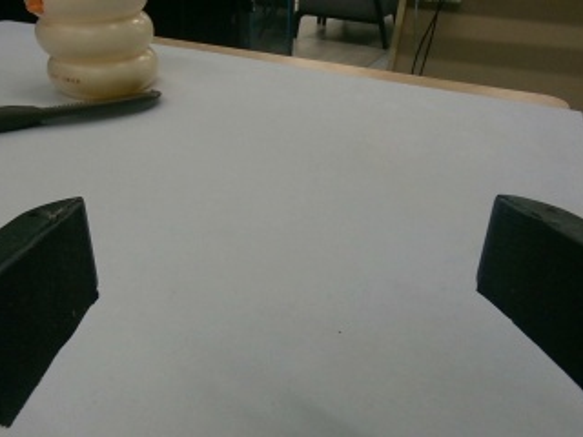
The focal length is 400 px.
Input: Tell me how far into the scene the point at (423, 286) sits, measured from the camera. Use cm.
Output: 18.0 cm or so.
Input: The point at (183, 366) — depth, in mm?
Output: The camera is 145 mm from the point at (183, 366).
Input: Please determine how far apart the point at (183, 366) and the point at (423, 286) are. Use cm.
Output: Roughly 10.8 cm in a straight line.
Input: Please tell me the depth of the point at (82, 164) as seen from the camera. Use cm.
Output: It's about 25.8 cm away.
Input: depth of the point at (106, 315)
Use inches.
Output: Roughly 6.3 in from the viewpoint.
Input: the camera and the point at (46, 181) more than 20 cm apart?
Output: Yes
